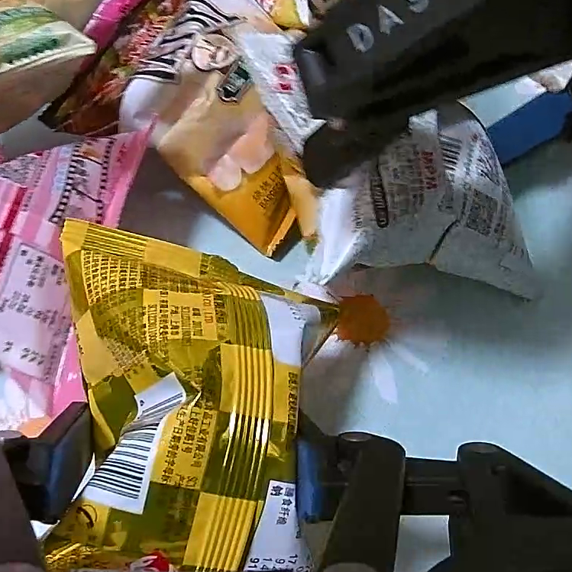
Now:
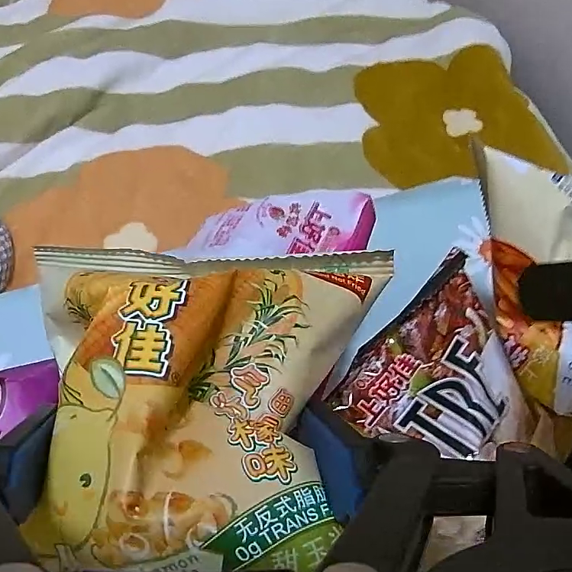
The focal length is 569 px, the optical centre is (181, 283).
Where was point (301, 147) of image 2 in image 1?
hidden
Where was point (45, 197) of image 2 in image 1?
out of view
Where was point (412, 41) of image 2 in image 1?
out of view
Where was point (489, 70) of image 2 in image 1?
out of view
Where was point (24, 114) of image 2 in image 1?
out of view
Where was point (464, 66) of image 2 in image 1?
out of view
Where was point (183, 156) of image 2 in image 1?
hidden
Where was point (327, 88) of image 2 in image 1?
out of view
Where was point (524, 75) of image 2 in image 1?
out of view
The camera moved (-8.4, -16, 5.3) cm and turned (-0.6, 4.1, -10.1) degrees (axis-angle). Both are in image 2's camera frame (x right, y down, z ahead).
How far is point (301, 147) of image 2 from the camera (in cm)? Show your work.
In image 1: hidden, so can't triangulate
Depth by eye ~ 58.8 cm
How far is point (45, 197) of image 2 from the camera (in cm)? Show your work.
In image 1: out of view, so can't triangulate
Depth by eye ~ 56.1 cm
